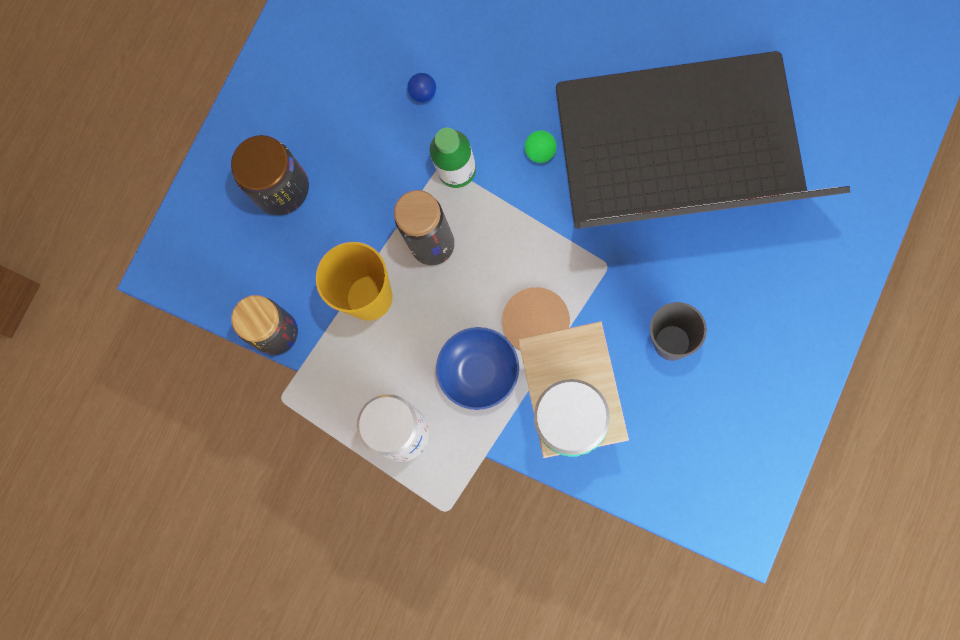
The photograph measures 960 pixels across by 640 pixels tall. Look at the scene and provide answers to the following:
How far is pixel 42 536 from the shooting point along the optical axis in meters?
2.109

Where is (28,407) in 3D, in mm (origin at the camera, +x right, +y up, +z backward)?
(-932, -181, -2168)

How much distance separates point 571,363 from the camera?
1.222 meters

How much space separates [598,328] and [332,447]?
0.996 metres

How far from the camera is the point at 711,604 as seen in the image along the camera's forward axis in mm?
1962

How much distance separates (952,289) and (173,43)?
1.706 m

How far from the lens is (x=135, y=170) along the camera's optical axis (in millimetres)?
2256

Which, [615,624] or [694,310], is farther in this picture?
[615,624]

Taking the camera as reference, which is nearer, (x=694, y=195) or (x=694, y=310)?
(x=694, y=310)

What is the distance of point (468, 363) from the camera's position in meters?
1.371

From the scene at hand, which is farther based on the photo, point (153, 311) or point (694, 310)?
point (153, 311)

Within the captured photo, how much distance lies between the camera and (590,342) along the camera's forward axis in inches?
48.21

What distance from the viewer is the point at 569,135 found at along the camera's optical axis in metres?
1.415

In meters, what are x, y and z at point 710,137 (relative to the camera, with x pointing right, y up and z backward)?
(0.306, 0.242, -1.395)

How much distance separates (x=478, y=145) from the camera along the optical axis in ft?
4.716

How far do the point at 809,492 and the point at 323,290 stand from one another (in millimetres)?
1123

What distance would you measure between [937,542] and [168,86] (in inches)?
71.51
